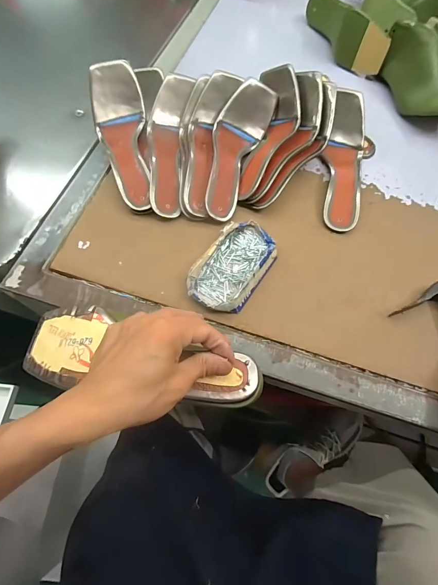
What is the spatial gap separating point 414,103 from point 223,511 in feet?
2.33

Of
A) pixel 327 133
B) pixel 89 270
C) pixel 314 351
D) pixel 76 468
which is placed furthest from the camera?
pixel 76 468

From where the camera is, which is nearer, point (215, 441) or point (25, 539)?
point (25, 539)

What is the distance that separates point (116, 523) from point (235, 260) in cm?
39.8

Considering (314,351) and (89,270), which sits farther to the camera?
(89,270)

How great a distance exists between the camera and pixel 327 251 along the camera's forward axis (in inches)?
17.02

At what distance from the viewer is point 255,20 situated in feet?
2.50

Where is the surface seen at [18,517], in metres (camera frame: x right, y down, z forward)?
(-0.405, 0.454, 0.659)

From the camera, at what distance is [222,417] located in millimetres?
910

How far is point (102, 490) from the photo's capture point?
0.49 metres

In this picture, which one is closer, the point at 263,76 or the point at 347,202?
the point at 347,202

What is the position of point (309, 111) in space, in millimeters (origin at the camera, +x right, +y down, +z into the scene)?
(142, -282, 477)

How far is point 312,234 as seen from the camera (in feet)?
1.46

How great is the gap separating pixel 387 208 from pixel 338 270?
149 mm

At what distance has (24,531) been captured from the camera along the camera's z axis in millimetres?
659

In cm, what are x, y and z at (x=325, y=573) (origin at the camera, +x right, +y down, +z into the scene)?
(10.5, 27.6, 31.6)

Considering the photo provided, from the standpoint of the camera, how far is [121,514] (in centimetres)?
45.2

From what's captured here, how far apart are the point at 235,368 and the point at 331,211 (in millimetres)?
287

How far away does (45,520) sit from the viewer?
0.68m

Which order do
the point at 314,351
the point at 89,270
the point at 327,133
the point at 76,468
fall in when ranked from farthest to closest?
1. the point at 76,468
2. the point at 327,133
3. the point at 89,270
4. the point at 314,351

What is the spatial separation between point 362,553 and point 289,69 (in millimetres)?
620

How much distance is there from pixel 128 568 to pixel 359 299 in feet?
1.46

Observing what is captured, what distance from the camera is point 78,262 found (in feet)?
1.39
